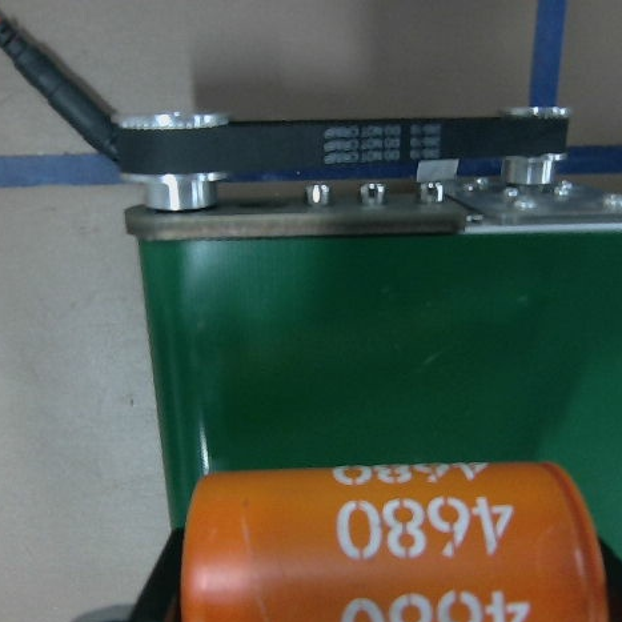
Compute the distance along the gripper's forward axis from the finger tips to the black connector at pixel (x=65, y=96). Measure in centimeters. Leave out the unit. 4.5
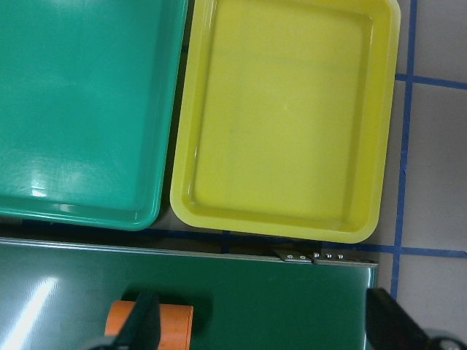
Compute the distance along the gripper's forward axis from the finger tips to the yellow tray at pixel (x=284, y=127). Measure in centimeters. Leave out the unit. 29.8
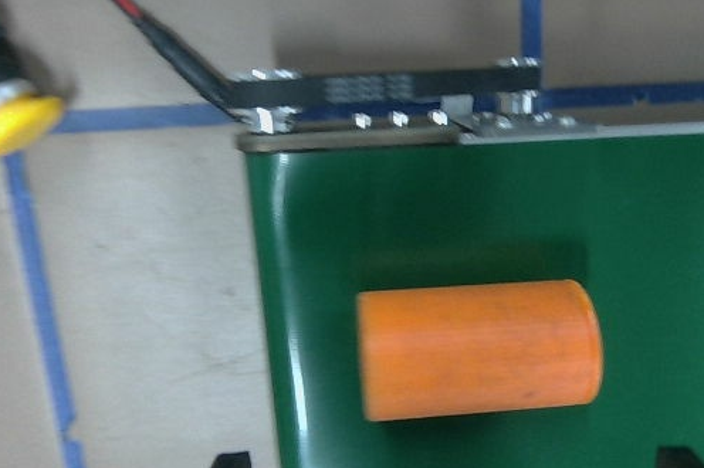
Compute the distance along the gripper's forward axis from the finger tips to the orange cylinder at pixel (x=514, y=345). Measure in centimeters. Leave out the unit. 6.8
